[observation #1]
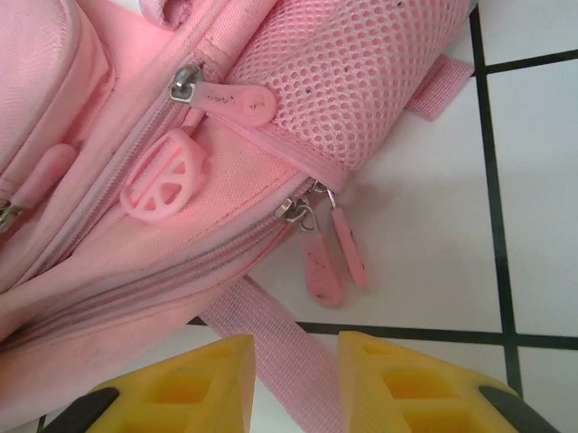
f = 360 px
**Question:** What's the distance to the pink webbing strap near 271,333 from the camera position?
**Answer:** 5.5 inches

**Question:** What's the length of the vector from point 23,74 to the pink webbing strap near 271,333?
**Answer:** 5.6 inches

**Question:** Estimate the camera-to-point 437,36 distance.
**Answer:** 4.7 inches

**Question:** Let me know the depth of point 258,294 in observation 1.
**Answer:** 5.7 inches

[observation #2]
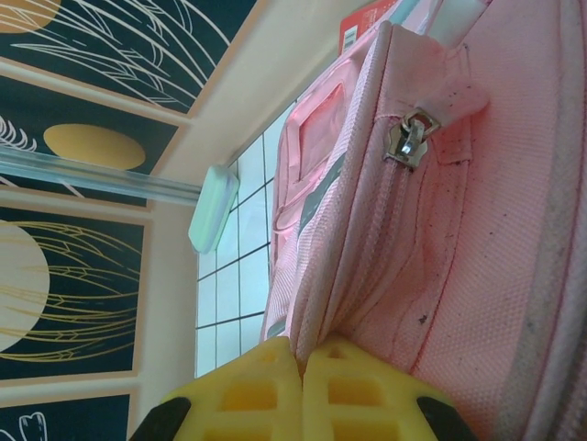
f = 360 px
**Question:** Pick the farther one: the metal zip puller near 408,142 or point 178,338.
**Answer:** point 178,338

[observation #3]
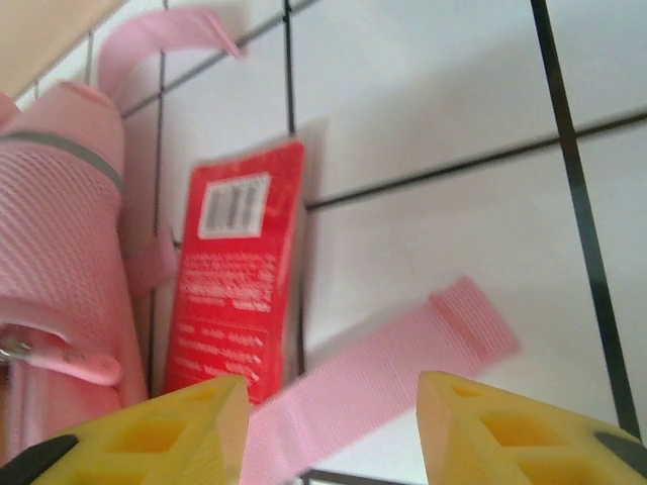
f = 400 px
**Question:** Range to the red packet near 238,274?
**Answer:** 6.6 inches

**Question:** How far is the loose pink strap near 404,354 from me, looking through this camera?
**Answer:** 5.2 inches

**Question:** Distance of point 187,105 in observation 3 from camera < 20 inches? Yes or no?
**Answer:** yes

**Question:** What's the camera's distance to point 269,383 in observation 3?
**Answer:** 5.9 inches

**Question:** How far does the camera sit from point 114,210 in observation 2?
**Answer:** 31.2 inches

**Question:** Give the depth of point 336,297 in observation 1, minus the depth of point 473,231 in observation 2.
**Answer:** 1.5 inches

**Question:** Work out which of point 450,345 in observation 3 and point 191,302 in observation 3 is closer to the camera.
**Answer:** point 450,345 in observation 3

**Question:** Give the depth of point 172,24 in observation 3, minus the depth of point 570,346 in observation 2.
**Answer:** 6.4 inches

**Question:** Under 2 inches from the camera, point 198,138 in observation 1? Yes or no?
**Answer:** no

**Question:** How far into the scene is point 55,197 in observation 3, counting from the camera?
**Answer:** 6.3 inches

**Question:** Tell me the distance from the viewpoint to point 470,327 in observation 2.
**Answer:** 3.4 inches

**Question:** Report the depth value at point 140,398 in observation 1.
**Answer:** 2.4 inches

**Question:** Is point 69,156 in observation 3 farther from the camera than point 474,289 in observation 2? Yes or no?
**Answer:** yes

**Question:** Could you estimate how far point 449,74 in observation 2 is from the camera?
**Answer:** 4.0 inches

